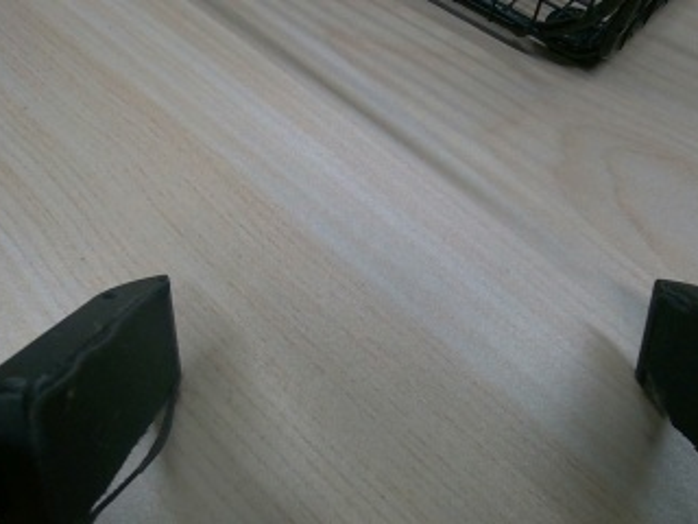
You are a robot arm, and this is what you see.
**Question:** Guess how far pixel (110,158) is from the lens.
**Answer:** Close to 12 cm.

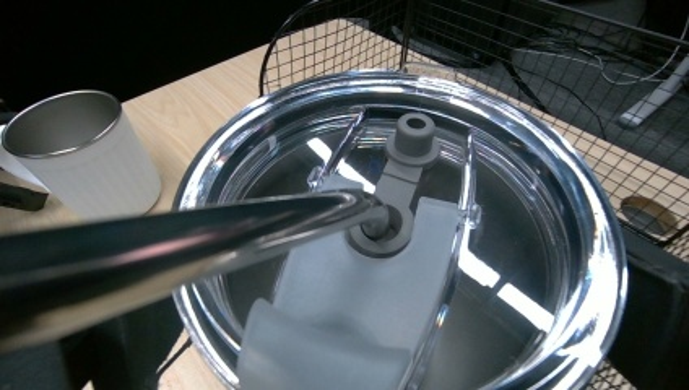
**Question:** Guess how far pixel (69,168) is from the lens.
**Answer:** Close to 27 cm.

